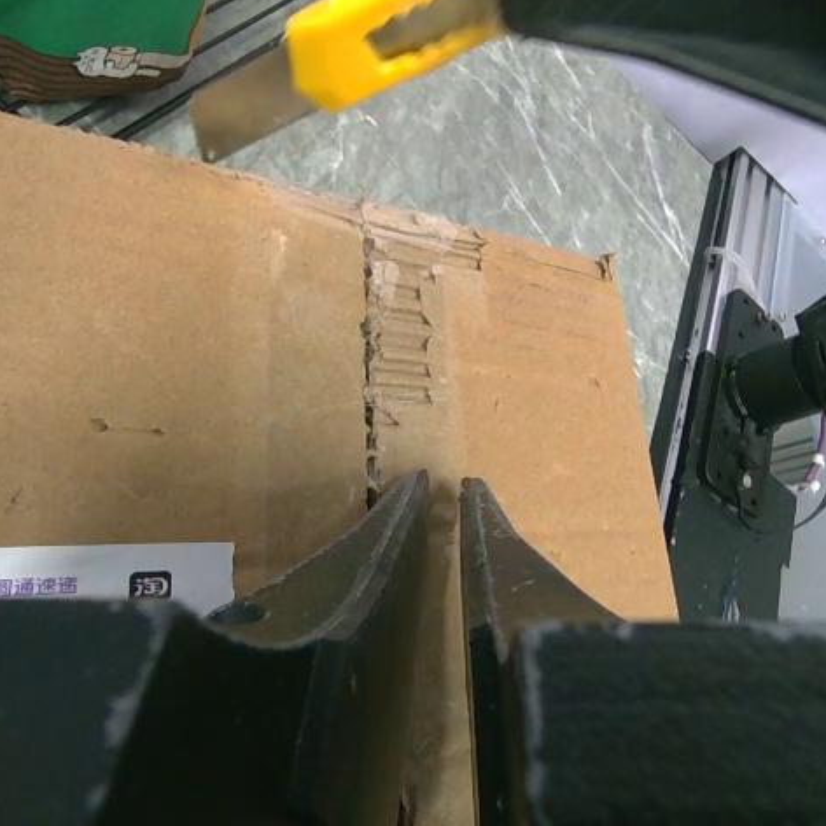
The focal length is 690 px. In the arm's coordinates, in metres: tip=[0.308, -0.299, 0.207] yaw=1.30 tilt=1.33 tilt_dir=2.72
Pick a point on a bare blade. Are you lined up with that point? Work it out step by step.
Bare blade: pixel (249, 104)
Spot straight below the gripper: (431, 495)
Gap right in the picture ≈ -0.055 m
Gap up in the picture ≈ 0.073 m
Picture right, in the arm's axes = (cos(yaw), sin(yaw)) = (cos(1.30), sin(1.30)) = (0.267, 0.964)
Picture up, in the arm's axes = (-sin(yaw), cos(yaw)) = (-0.964, 0.267)
Move = gap right · picture right + gap up · picture up = -0.055 · (0.267, 0.964) + 0.073 · (-0.964, 0.267) = (-0.085, -0.034) m
Target = tip + move = (0.308, -0.299) + (-0.085, -0.034) = (0.223, -0.333) m
Distance to move = √((-0.085)² + (-0.034)²) = 0.092 m
Lined up (within 0.02 m)? 0.092 ≥ 0.02, so no
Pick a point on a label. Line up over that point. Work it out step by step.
Label: pixel (191, 573)
Spot straight below the gripper: (431, 495)
Gap right in the picture ≈ -0.048 m
Gap up in the picture ≈ -0.023 m
Picture right, in the arm's axes = (cos(yaw), sin(yaw)) = (cos(1.30), sin(1.30)) = (0.267, 0.964)
Picture up, in the arm's axes = (-sin(yaw), cos(yaw)) = (-0.964, 0.267)
Move = gap right · picture right + gap up · picture up = -0.048 · (0.267, 0.964) + (-0.023) · (-0.964, 0.267) = (0.009, -0.052) m
Target = tip + move = (0.308, -0.299) + (0.009, -0.052) = (0.317, -0.351) m
Distance to move = √(0.009² + (-0.052)²) = 0.053 m
Lined up before the move (within 0.02 m)? 0.053 ≥ 0.02, so no
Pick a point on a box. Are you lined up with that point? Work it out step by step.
Box: pixel (167, 349)
Spot straight below the gripper: (431, 495)
Gap right in the picture ≈ -0.060 m
Gap up in the picture ≈ 0.018 m
Picture right, in the arm's axes = (cos(yaw), sin(yaw)) = (cos(1.30), sin(1.30)) = (0.267, 0.964)
Picture up, in the arm's axes = (-sin(yaw), cos(yaw)) = (-0.964, 0.267)
Move = gap right · picture right + gap up · picture up = -0.060 · (0.267, 0.964) + 0.018 · (-0.964, 0.267) = (-0.033, -0.053) m
Target = tip + move = (0.308, -0.299) + (-0.033, -0.053) = (0.275, -0.352) m
Distance to move = √((-0.033)² + (-0.053)²) = 0.062 m
Lined up (within 0.02 m)? 0.062 ≥ 0.02, so no
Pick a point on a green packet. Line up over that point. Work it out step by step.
Green packet: pixel (55, 42)
Spot straight below the gripper: (431, 495)
Gap right in the picture ≈ -0.113 m
Gap up in the picture ≈ 0.202 m
Picture right, in the arm's axes = (cos(yaw), sin(yaw)) = (cos(1.30), sin(1.30)) = (0.267, 0.964)
Picture up, in the arm's axes = (-sin(yaw), cos(yaw)) = (-0.964, 0.267)
Move = gap right · picture right + gap up · picture up = -0.113 · (0.267, 0.964) + 0.202 · (-0.964, 0.267) = (-0.225, -0.055) m
Target = tip + move = (0.308, -0.299) + (-0.225, -0.055) = (0.083, -0.354) m
Distance to move = √((-0.225)² + (-0.055)²) = 0.232 m
Lined up before the move (within 0.02 m)? 0.232 ≥ 0.02, so no
